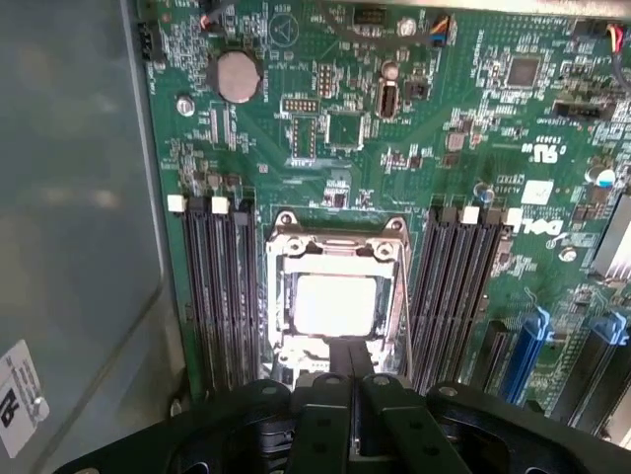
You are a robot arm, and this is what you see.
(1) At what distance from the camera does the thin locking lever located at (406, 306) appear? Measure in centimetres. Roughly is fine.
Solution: 22cm
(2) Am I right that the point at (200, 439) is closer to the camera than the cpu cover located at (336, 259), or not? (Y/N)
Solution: Y
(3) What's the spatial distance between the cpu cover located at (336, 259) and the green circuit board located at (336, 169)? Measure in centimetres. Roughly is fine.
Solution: 5cm
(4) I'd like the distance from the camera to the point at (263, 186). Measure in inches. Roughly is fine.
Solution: 7in
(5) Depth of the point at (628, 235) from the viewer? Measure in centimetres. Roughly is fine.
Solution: 18cm
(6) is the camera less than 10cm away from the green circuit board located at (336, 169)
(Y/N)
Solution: N
